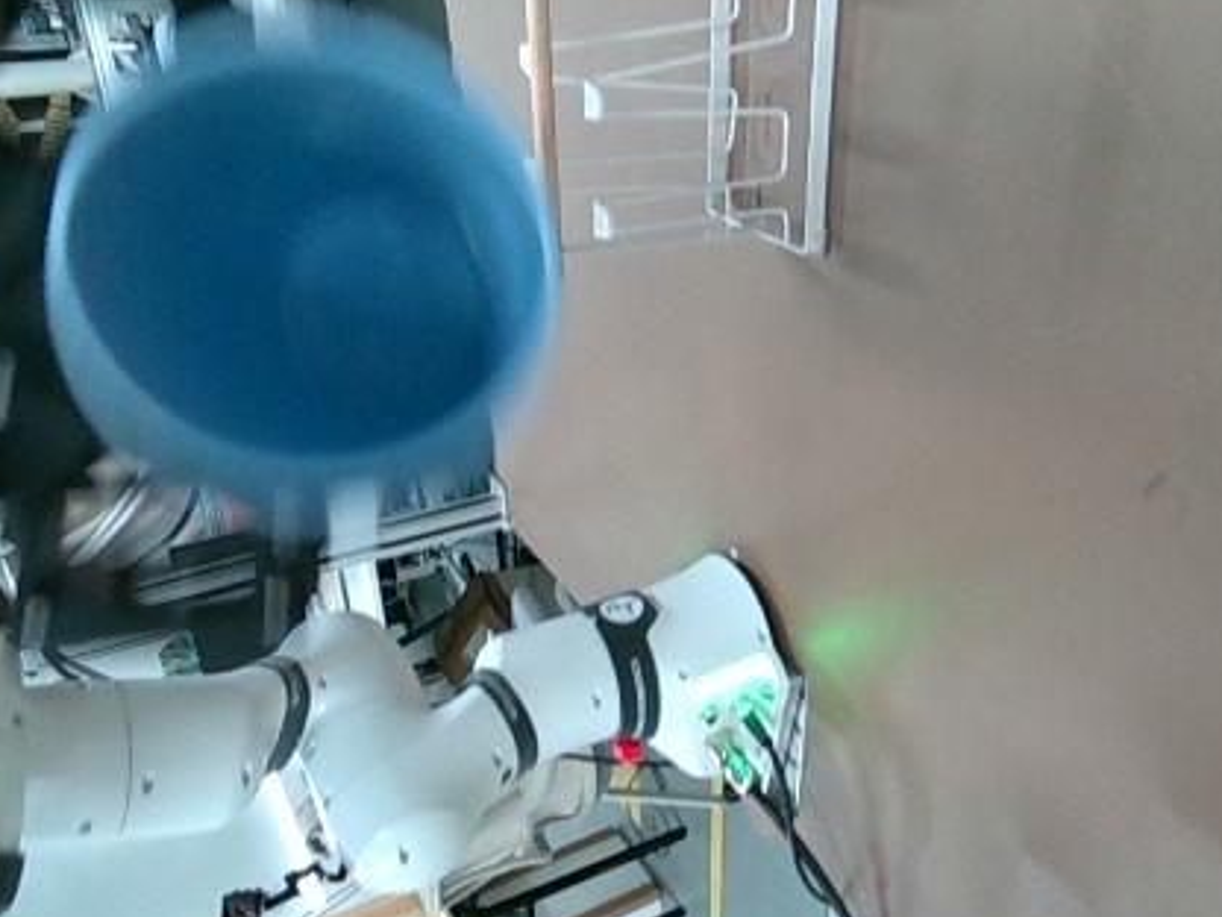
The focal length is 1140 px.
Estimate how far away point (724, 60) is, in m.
0.838
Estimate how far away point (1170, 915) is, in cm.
66.3
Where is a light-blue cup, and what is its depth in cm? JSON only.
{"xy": [306, 280], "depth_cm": 25.5}
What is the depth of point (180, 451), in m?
0.231
